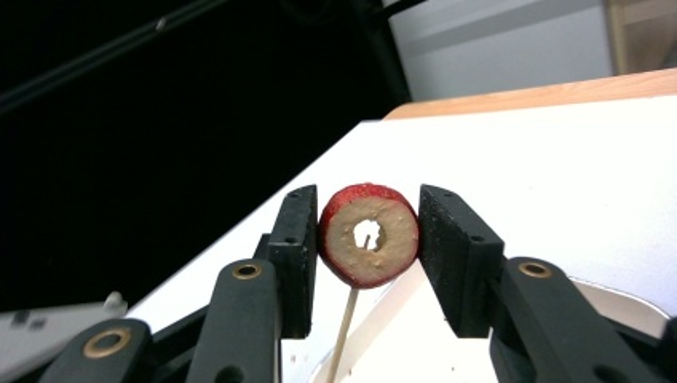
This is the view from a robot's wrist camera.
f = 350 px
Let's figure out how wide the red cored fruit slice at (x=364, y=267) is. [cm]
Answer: That'd be about 2.3cm.
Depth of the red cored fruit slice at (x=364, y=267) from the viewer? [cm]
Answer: It's 8.2cm away.
